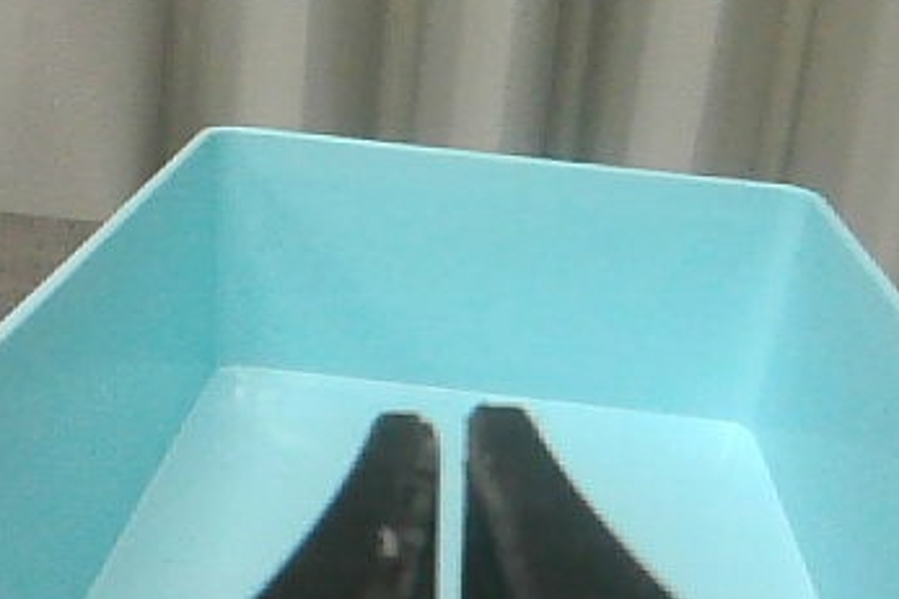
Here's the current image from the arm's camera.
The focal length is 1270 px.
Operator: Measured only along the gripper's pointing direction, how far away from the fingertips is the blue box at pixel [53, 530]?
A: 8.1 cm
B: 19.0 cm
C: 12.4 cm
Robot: B
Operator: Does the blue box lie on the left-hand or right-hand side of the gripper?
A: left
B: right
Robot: A
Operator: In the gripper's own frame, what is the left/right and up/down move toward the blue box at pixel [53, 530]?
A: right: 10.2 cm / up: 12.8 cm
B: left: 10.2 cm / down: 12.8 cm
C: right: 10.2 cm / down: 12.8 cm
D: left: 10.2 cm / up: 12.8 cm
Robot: B
